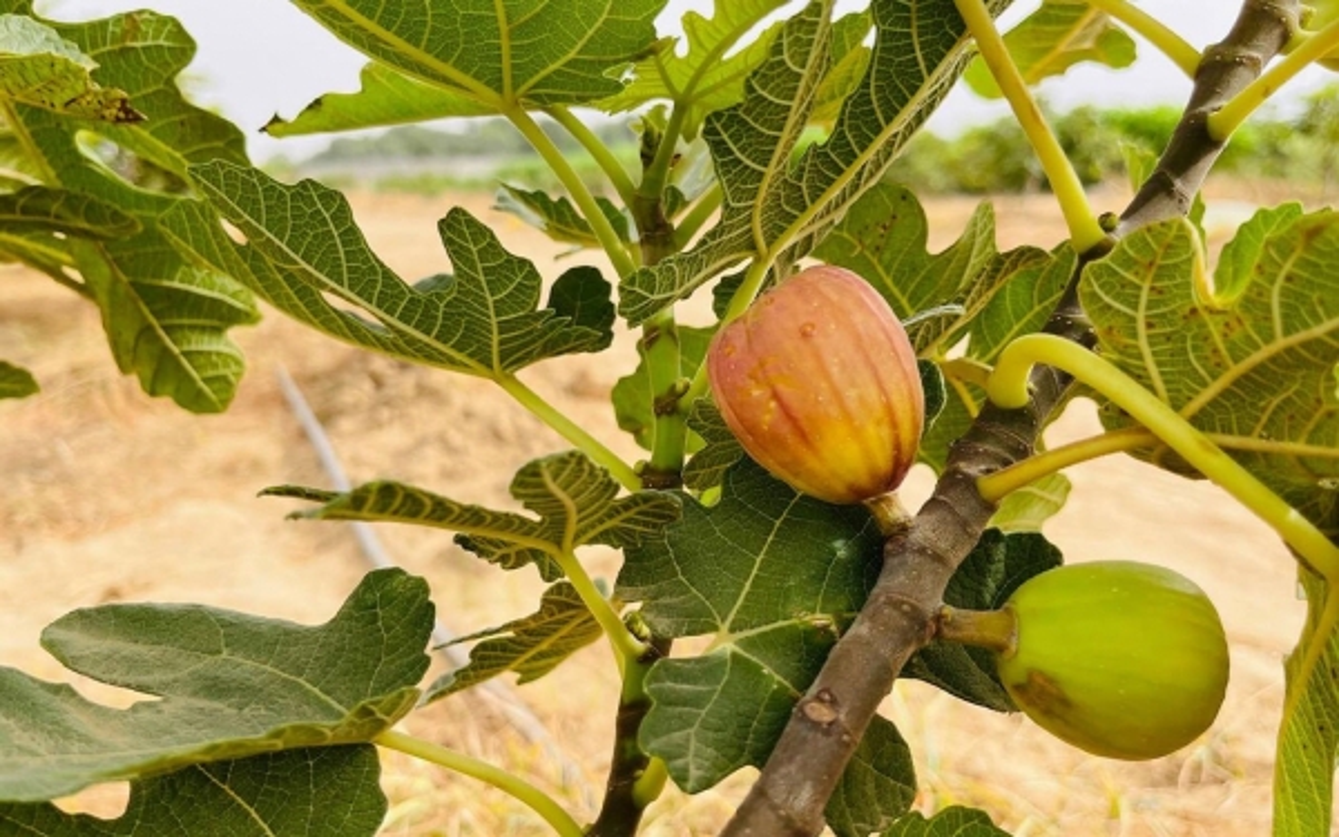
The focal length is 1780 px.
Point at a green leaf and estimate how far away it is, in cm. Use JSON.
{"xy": [351, 273], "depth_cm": 39.7}
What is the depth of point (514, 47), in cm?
40.6
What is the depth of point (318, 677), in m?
0.405
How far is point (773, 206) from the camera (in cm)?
38.9
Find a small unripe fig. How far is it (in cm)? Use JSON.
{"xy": [822, 387], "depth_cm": 35.9}
